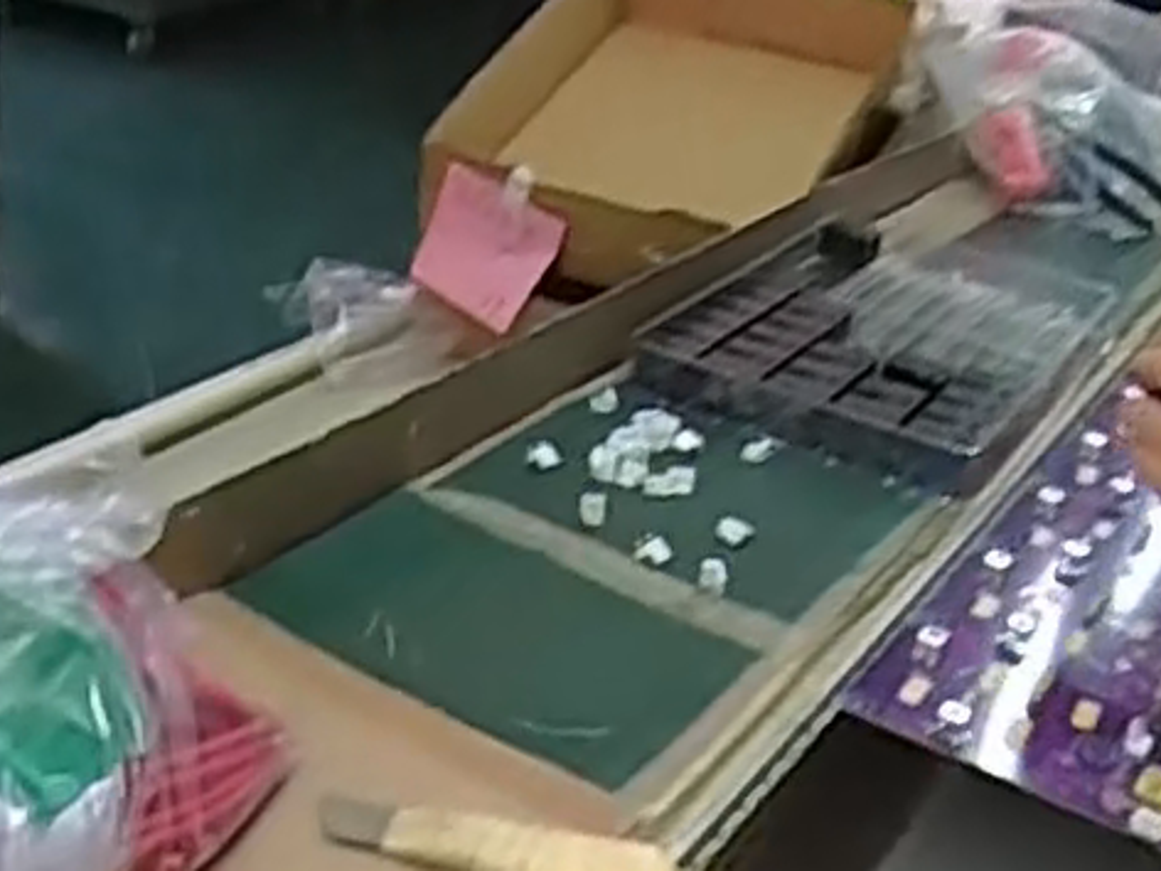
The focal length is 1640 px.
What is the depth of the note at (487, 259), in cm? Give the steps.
Opposite edges: (438, 191), (554, 262)
Physical size ≈ 8.9 cm
Size in pixels = √((554 - 438)² + (262 - 191)²) = 136 px
Depth = focal length × physical size / size in pixels = 1640 × 8.9 / 136 = 107.3 cm
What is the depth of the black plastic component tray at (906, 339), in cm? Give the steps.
Opposite edges: (649, 324), (1033, 403)
Physical size ≈ 22.3 cm
Size in pixels = √((1033 - 649)² + (403 - 324)²) = 392 px
Depth = focal length × physical size / size in pixels = 1640 × 22.3 / 392 = 93.3 cm
